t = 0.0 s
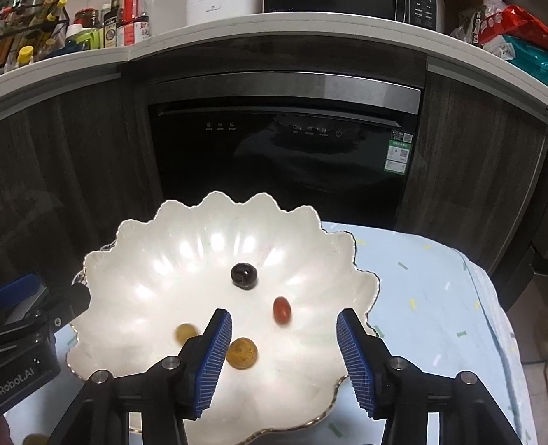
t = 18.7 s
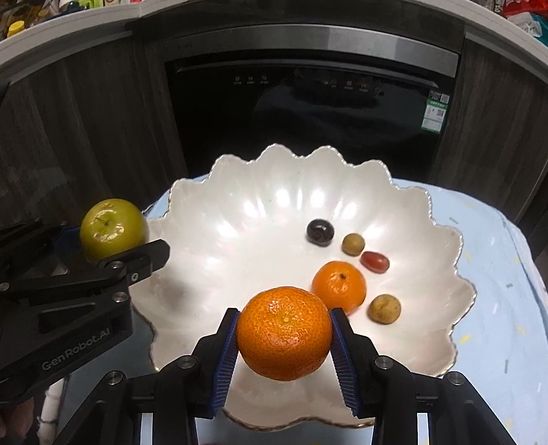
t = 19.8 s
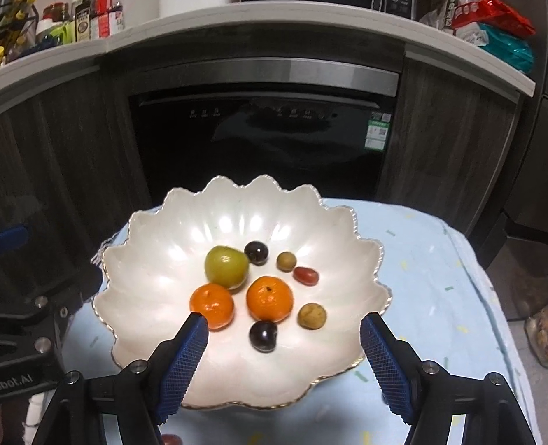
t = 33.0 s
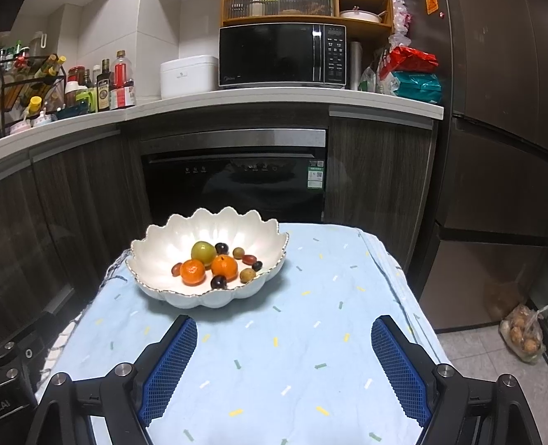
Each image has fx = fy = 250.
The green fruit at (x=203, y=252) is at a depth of 434 mm.
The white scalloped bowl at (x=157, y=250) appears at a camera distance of 458 mm.
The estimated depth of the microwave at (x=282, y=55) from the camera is 727 mm.
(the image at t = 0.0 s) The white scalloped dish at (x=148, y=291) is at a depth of 254 mm.
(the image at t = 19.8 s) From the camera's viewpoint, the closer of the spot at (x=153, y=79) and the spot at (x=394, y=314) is the spot at (x=394, y=314).
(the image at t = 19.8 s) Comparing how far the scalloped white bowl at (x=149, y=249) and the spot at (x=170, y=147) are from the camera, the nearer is the scalloped white bowl at (x=149, y=249).
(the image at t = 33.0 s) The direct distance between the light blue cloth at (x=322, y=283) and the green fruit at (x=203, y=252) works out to 214 mm.
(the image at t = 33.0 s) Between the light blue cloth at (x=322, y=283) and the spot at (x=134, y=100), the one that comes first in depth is the light blue cloth at (x=322, y=283).
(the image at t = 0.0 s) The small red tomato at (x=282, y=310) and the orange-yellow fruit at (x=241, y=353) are 64 mm apart.
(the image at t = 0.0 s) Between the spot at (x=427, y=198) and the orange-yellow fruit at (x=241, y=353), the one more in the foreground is the orange-yellow fruit at (x=241, y=353).
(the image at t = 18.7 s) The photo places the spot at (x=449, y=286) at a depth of 167 mm.
